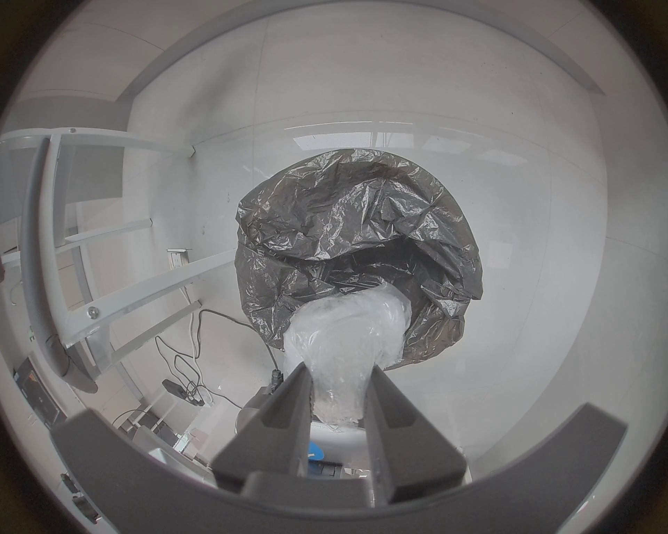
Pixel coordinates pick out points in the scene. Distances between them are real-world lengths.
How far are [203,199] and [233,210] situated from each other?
0.120m

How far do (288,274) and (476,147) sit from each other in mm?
477

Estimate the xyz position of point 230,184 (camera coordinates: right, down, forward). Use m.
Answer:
(-0.268, -0.216, 0.403)

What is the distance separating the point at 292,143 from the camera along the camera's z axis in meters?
0.356

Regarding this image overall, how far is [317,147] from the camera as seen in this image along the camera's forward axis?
1.156 feet

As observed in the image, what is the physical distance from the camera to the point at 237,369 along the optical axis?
1.935 ft

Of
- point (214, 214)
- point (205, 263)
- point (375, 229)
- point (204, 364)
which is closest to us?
point (375, 229)

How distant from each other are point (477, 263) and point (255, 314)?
0.226m

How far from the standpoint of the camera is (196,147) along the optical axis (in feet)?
1.260

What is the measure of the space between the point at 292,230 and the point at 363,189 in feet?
0.236

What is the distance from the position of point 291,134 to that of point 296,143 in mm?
30

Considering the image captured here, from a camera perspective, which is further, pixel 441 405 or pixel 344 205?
pixel 441 405

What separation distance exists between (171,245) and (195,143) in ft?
1.134

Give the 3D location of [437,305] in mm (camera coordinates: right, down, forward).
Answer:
(106, 39, 167)

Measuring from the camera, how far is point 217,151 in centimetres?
38.2

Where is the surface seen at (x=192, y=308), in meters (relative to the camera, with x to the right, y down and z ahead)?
(-0.471, 0.138, 0.493)

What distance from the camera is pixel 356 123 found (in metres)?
0.325

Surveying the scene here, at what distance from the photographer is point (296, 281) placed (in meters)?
0.177

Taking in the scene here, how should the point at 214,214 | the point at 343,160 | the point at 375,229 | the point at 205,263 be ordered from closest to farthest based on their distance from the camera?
1. the point at 343,160
2. the point at 375,229
3. the point at 205,263
4. the point at 214,214

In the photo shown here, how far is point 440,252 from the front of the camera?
14.9 centimetres

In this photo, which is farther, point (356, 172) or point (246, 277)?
point (246, 277)

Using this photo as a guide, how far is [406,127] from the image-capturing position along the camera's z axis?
311 mm

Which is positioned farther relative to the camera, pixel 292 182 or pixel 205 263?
pixel 205 263
